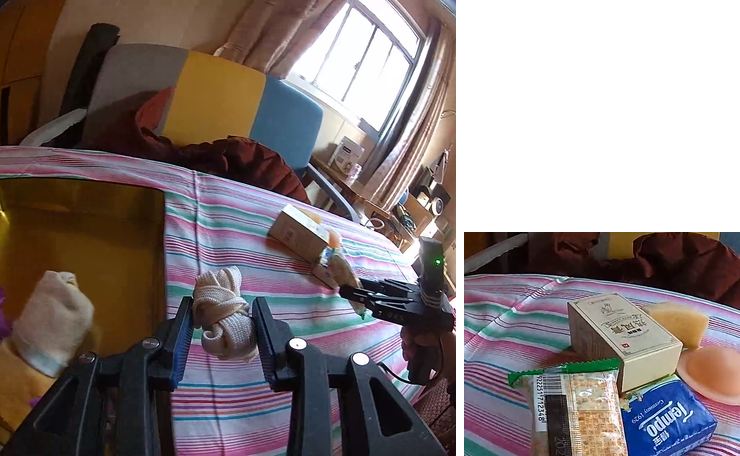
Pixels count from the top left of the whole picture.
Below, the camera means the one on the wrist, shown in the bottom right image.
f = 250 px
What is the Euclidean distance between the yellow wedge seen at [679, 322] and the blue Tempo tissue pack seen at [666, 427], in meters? 0.101 m
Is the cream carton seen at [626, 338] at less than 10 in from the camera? yes
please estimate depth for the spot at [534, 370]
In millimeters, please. 123 mm
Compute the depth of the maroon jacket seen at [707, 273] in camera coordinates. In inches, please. 17.9 in
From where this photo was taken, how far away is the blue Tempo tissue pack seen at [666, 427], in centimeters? 14.4 cm
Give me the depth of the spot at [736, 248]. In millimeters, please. 693 mm
